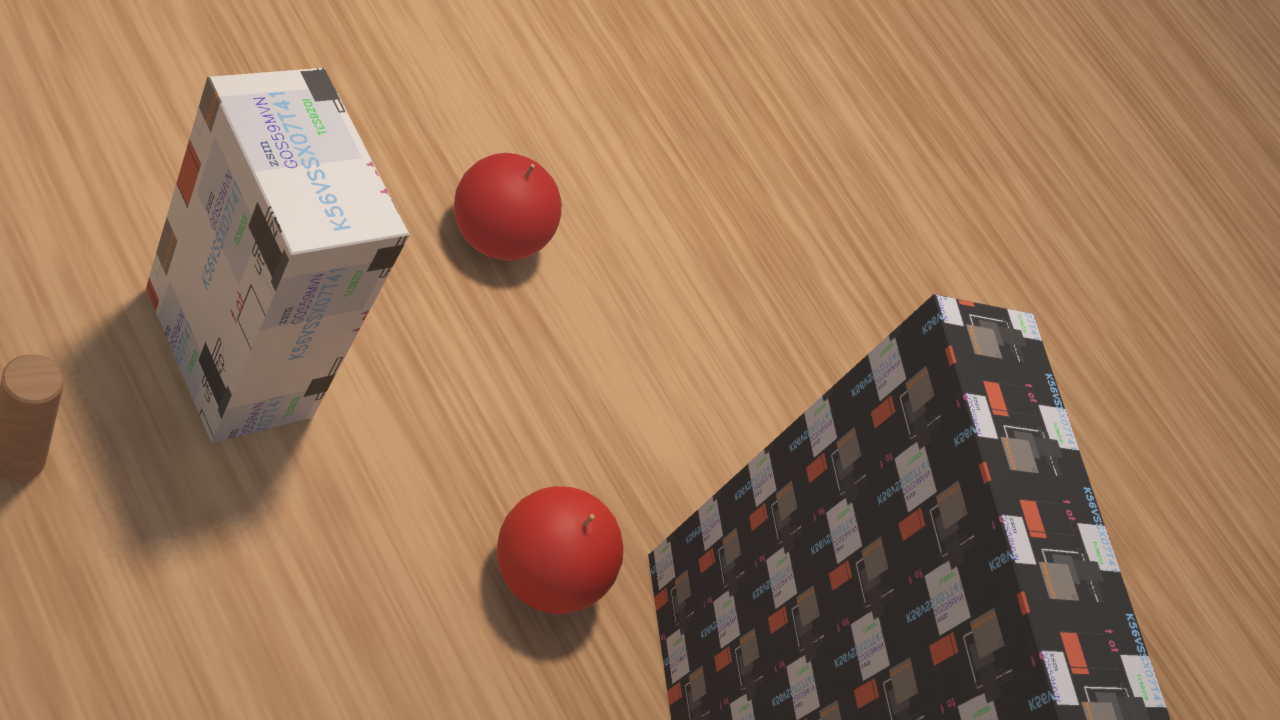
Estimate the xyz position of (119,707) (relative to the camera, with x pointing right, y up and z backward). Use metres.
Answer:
(-0.231, -0.154, -0.582)

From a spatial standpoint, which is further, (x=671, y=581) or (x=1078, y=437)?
(x=1078, y=437)

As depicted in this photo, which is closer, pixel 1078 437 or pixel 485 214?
pixel 485 214

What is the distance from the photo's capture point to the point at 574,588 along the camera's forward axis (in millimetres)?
663

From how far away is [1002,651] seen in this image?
1.599ft

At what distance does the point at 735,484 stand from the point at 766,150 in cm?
39.4

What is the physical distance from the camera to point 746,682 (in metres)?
0.64

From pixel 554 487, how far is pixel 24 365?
0.26 m

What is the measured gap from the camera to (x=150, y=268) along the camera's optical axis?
705mm

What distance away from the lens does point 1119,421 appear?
1016 mm

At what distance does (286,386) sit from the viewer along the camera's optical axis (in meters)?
0.65

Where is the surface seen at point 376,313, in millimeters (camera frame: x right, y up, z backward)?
(-152, 27, -756)

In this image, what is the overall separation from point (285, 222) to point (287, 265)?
0.059 feet

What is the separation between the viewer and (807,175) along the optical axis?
100.3cm

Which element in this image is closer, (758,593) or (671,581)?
(758,593)

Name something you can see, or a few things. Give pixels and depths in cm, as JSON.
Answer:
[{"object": "box", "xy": [270, 249], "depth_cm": 56.0}]

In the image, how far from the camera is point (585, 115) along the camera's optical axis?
0.93 meters

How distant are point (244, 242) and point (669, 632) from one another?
1.014ft
